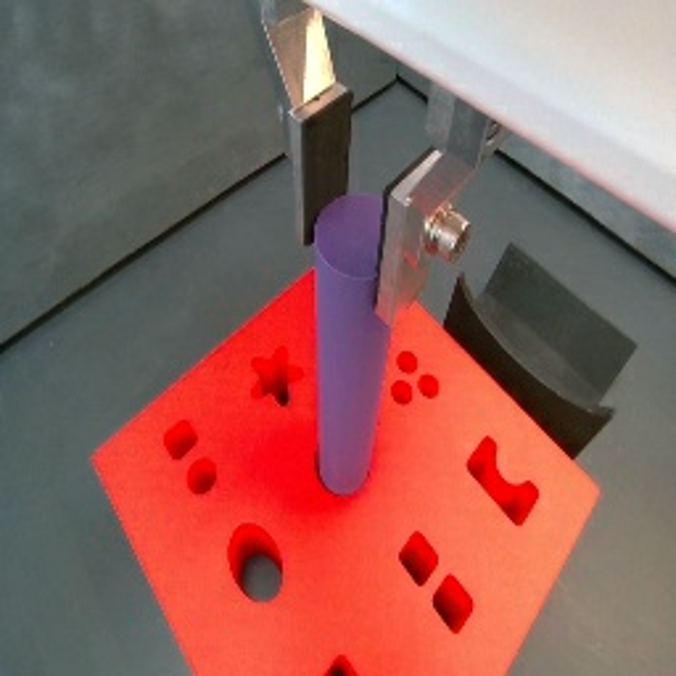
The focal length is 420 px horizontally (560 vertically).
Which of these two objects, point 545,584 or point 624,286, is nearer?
point 545,584

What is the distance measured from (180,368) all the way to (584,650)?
0.329m

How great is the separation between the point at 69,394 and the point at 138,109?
0.208 meters

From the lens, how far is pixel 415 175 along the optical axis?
11.6 cm

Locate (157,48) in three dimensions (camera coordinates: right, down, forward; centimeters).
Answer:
(-16.7, -21.2, 39.6)

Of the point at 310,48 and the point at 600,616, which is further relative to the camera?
the point at 600,616

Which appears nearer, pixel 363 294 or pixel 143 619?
pixel 363 294

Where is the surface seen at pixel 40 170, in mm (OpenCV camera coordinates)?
(-249, -110, 352)

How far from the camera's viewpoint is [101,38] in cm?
37.2

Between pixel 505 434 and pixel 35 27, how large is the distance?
447 mm

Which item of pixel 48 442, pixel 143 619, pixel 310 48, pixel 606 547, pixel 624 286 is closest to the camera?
pixel 310 48

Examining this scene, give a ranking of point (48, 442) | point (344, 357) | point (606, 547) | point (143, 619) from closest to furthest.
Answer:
point (344, 357)
point (143, 619)
point (606, 547)
point (48, 442)

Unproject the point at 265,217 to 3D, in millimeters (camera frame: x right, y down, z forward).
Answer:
(-68, -97, 433)

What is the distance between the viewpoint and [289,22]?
12.3 cm

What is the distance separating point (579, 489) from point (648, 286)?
0.802 feet

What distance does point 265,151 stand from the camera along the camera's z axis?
18.12 inches

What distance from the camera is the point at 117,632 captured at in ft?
0.852

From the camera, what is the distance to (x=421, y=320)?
31.6 cm

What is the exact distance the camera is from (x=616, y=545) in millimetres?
293

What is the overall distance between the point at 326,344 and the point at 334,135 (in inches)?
2.37

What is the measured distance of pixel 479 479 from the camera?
29.1cm

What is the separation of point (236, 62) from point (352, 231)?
1.187 feet

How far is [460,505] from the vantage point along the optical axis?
9.96 inches
